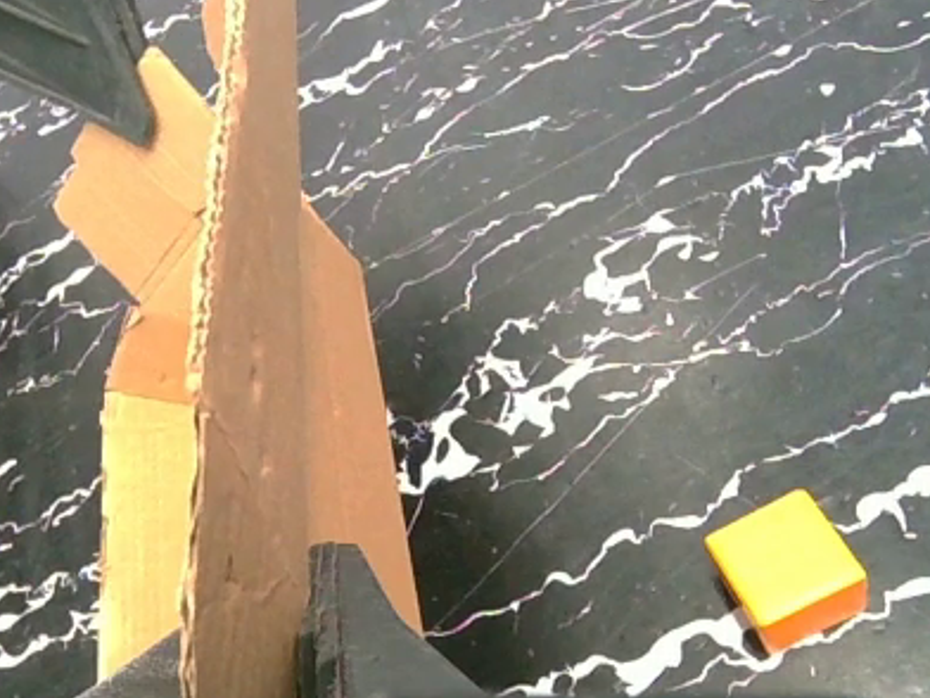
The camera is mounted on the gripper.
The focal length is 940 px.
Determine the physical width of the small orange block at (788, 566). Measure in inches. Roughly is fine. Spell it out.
One inch
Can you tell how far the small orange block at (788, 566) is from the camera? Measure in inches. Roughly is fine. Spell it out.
Nine inches
